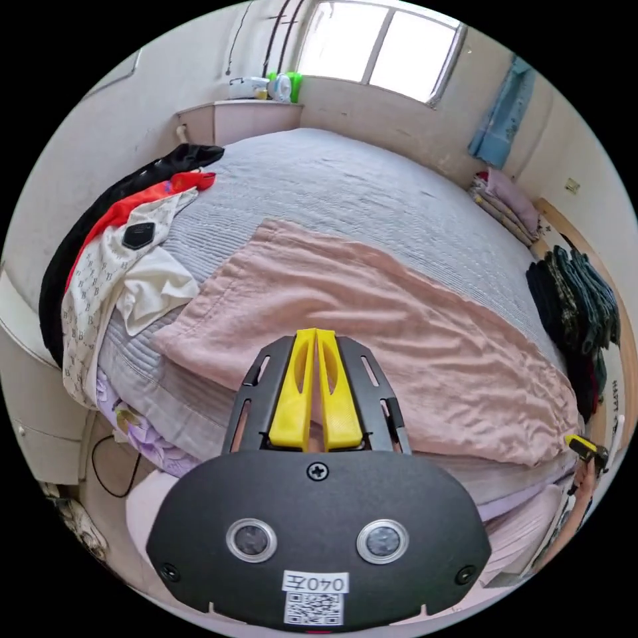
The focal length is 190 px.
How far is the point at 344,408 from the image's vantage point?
0.073 metres

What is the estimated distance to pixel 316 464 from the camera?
4.8 cm

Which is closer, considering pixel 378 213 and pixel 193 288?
pixel 193 288

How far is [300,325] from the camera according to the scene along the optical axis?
0.864 ft

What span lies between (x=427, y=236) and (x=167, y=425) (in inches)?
29.77

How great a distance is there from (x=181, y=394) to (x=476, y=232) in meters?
1.250

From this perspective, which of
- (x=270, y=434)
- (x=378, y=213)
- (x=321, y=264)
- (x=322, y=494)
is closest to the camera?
(x=322, y=494)

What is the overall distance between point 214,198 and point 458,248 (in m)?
0.805

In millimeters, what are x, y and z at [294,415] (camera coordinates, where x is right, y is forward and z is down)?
(-12, 69, 36)

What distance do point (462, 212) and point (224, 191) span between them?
3.959 ft

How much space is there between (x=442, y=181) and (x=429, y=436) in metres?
1.948

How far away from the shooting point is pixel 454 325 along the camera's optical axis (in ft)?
1.097

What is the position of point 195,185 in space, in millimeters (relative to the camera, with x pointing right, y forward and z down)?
(-392, 401, -430)

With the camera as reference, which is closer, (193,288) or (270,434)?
(270,434)

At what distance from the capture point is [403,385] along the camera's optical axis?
0.825ft

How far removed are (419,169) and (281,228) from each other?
5.473ft

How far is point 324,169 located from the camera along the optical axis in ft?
2.133

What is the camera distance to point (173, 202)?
32.1 centimetres

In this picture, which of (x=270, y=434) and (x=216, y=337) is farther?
(x=216, y=337)

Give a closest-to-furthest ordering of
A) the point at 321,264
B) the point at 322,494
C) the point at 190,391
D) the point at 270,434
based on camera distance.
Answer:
the point at 322,494
the point at 270,434
the point at 190,391
the point at 321,264

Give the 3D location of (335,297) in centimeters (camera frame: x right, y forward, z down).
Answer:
(1.9, 29.8, -4.4)

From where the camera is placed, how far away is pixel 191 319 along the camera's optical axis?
22.7 cm

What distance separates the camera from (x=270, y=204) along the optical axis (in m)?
0.429
